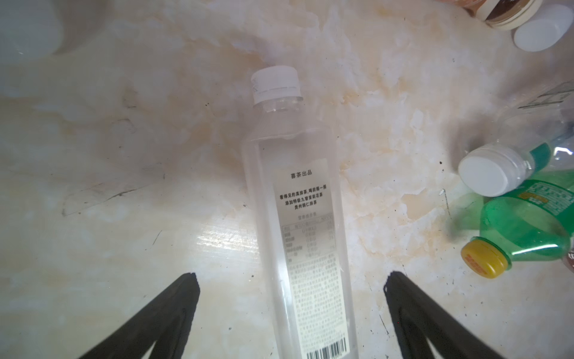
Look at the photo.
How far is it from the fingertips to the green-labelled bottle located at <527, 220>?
Roughly 9.4 in.
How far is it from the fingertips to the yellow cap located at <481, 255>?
Roughly 7.9 in.
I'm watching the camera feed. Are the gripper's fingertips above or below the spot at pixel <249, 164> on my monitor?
Below.
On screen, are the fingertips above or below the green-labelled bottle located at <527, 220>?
Below.
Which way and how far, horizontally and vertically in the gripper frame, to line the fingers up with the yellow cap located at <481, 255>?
Right 7.0 in, down 2.4 in.
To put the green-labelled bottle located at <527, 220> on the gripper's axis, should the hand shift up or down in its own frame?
Down.
